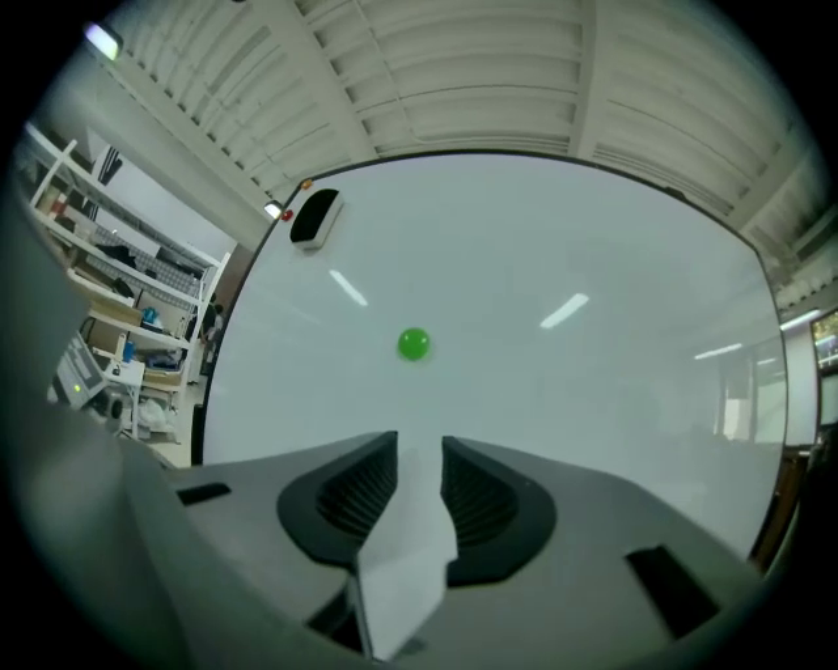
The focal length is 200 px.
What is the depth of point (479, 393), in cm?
17.3
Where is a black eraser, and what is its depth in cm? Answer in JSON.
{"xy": [316, 216], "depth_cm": 26.7}
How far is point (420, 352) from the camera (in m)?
0.19
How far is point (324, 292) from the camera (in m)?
0.25
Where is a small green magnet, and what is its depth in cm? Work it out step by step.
Position in the image: (414, 344)
Edge pixels: (414, 327), (414, 360)
Span in pixels = 360 - 327 = 33 px
True span ≈ 3.3 cm
Distance from the camera = focal length · true span / span in pixels = 200 · 3.3 / 33 = 20.0 cm
